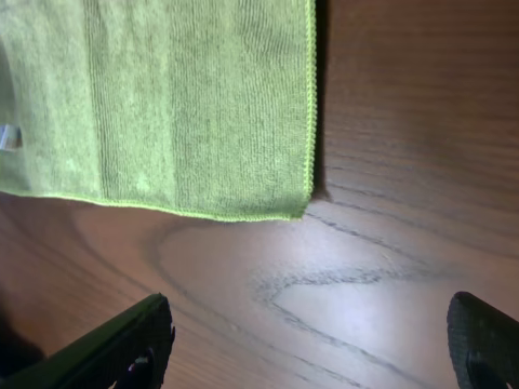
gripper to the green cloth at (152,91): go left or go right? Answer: Left, I think.
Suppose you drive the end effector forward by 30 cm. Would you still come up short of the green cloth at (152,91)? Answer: no
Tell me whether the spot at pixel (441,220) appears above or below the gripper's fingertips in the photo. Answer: The spot at pixel (441,220) appears above the gripper's fingertips in the photo.
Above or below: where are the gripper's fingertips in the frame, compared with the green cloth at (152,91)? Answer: In the frame, the gripper's fingertips are below the green cloth at (152,91).
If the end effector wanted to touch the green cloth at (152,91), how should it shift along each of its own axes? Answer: Move the gripper 9.5 cm left, 3.9 cm up and 15.0 cm forward.
